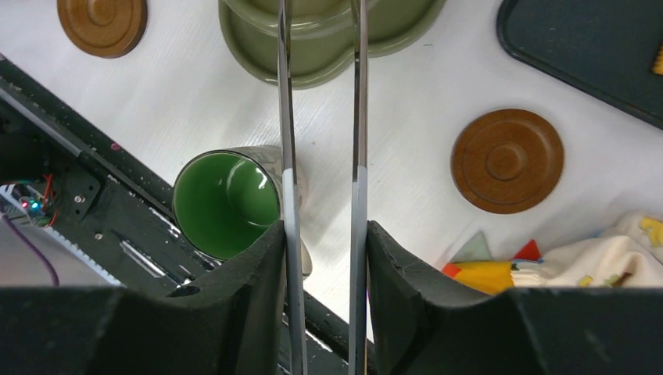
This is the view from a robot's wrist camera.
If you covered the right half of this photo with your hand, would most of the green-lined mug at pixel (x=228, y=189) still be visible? Yes.
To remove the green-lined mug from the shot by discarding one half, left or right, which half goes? Left.
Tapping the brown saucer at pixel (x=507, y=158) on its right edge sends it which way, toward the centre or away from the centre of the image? Toward the centre.
